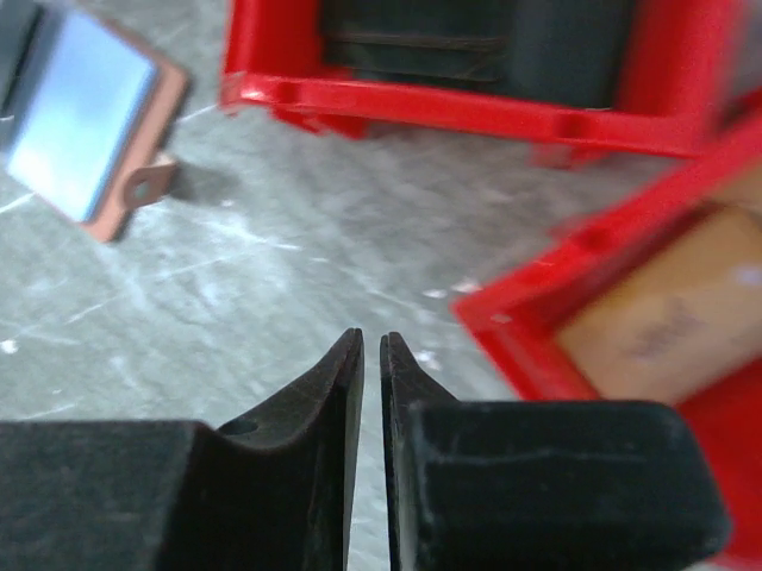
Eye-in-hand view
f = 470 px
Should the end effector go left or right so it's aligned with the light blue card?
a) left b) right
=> a)
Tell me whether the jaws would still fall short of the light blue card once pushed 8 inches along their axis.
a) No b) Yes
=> a)
